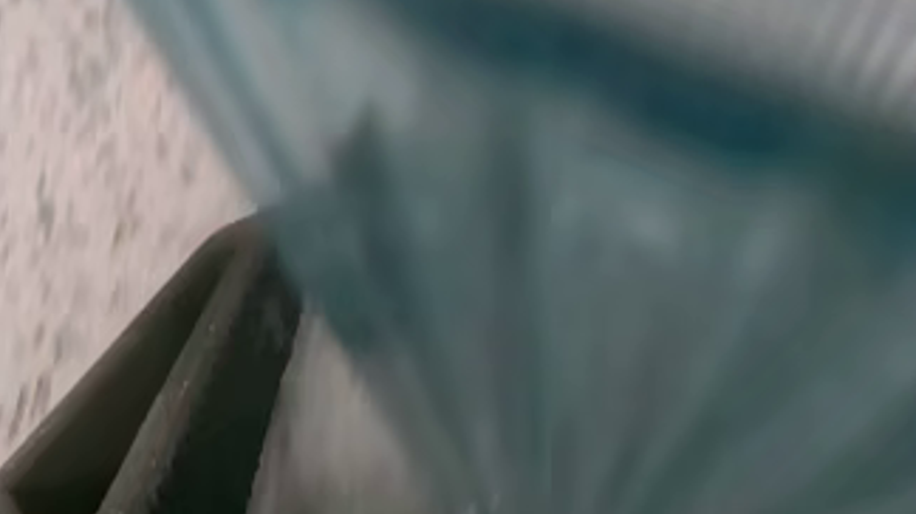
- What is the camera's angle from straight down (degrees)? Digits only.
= 29
